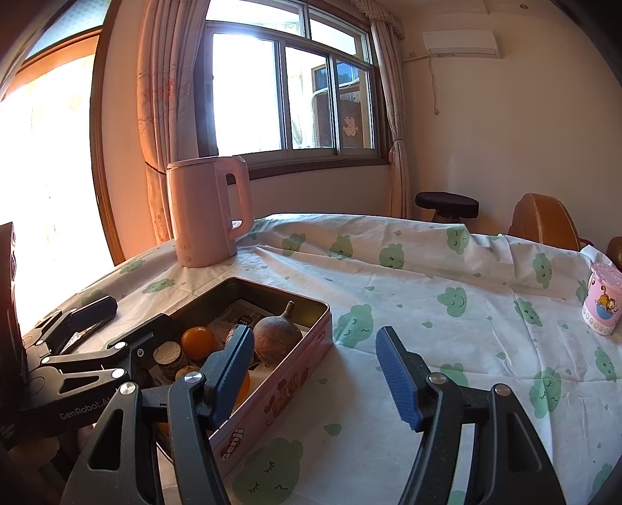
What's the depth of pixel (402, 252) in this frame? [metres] I'd estimate 0.374 m.
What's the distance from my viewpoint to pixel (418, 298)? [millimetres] 300 mm, roughly.
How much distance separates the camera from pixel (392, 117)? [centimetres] 181.8 cm or so.
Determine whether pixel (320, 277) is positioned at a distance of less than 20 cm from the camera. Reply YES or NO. NO.
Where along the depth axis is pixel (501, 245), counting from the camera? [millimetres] It's roughly 315 mm from the lens.
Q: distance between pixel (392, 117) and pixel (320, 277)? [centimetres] Around 215.8 cm, point to point.
